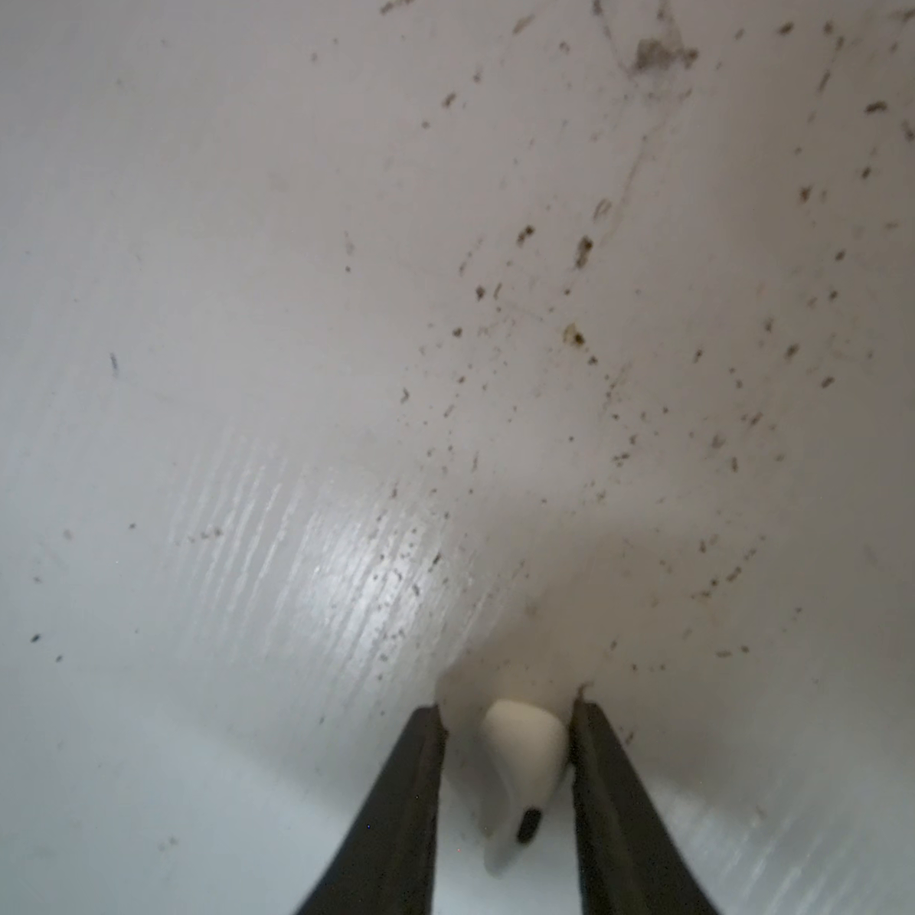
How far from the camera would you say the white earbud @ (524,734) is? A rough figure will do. around 0.09 m
